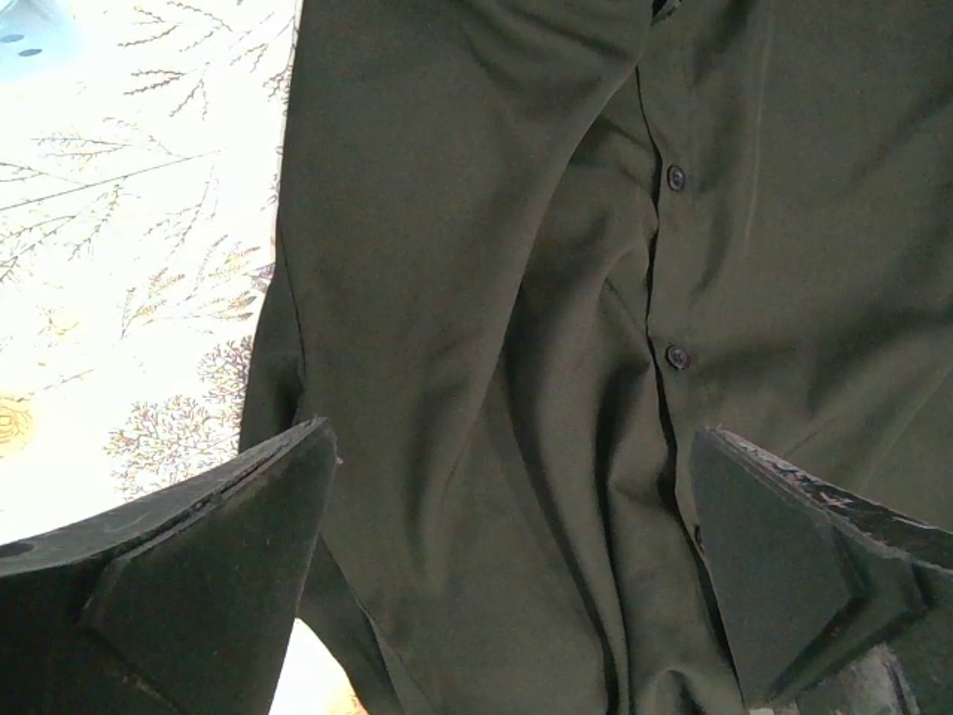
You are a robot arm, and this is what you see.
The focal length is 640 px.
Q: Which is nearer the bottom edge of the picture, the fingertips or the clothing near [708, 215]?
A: The fingertips are nearer the bottom of the picture than the clothing near [708, 215].
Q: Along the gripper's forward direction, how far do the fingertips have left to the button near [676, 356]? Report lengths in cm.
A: The button near [676, 356] is 13.4 cm ahead.
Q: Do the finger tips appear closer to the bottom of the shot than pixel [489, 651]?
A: No.
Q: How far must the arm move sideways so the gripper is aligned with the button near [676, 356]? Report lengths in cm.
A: Looks like 8.3 cm right.
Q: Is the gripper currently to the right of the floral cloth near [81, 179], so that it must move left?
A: Yes.
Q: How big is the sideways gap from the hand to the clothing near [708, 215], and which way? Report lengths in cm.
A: 9.9 cm right.
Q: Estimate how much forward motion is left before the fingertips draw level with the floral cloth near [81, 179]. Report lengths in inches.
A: Roughly 5.6 in ahead of the tips.
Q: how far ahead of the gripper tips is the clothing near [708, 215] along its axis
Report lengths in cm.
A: Looks like 18.9 cm.
